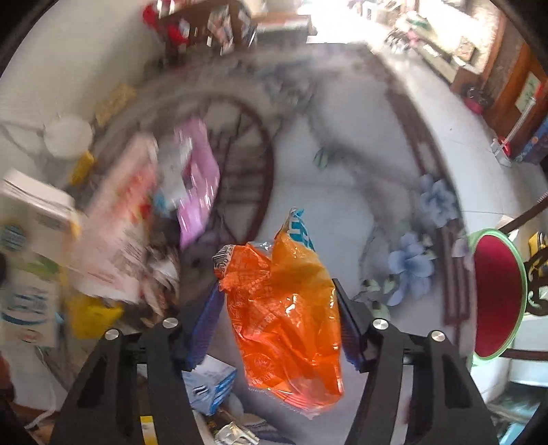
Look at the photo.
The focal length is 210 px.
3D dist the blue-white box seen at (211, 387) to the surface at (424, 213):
26cm
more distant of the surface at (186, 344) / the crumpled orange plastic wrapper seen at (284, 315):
the crumpled orange plastic wrapper seen at (284, 315)
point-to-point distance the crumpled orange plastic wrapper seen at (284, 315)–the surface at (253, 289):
2cm
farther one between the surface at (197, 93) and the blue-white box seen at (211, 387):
the surface at (197, 93)
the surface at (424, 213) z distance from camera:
19cm
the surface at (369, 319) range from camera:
8cm
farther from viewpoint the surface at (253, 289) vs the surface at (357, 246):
the surface at (357, 246)
